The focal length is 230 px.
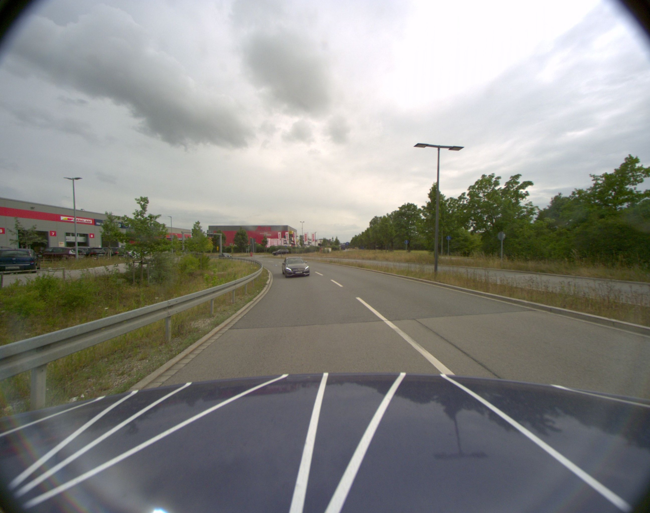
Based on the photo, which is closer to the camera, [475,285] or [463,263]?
[475,285]

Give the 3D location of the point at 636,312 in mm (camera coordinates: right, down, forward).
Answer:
(6717, 1162, 4950)

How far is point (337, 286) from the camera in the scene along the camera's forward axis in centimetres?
1181

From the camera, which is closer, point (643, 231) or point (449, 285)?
point (449, 285)

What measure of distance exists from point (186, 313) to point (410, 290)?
7869 mm

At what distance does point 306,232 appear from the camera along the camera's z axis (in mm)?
76730

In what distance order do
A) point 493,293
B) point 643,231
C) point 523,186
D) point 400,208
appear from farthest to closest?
point 400,208, point 523,186, point 643,231, point 493,293

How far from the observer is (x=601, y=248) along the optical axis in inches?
517

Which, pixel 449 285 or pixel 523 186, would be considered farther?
pixel 523 186

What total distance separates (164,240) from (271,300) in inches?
458

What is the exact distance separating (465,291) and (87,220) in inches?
1977

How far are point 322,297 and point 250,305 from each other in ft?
9.01

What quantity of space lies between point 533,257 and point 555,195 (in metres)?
36.2

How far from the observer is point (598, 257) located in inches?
523

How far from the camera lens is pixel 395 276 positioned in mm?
13804

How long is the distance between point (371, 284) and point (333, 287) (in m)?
1.94

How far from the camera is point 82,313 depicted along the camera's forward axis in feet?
35.5

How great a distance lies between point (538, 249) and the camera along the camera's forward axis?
700 inches

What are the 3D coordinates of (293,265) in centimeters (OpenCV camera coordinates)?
(-241, 49, 1683)

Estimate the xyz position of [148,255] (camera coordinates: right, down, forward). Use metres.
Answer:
(-12.76, -0.24, 16.38)

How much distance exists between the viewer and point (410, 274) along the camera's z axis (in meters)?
14.7

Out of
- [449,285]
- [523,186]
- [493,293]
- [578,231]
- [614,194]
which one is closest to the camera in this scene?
[493,293]

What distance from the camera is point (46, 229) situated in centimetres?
3000
